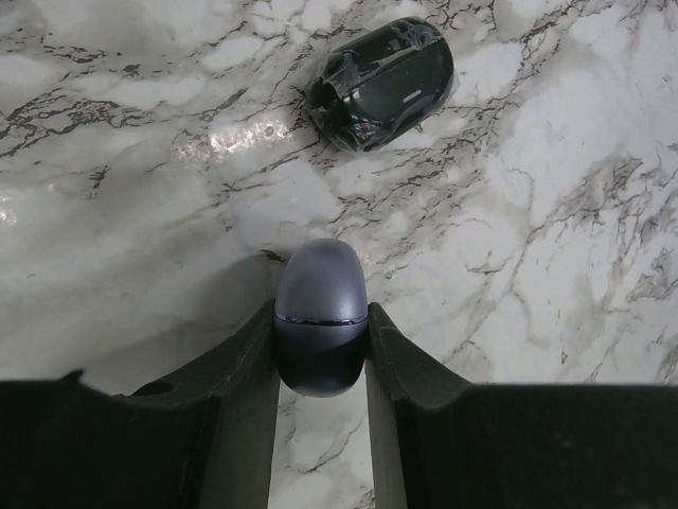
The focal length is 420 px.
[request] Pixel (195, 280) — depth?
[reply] I'd say 0.148 m.
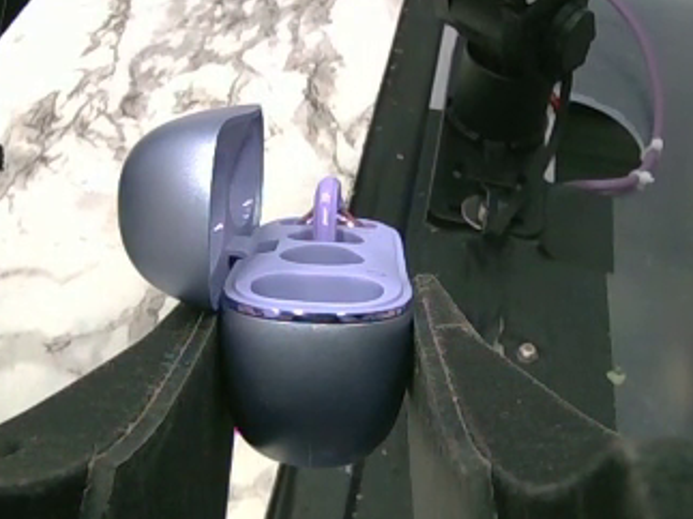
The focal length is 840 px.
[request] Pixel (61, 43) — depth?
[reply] I'd say 0.581 m.
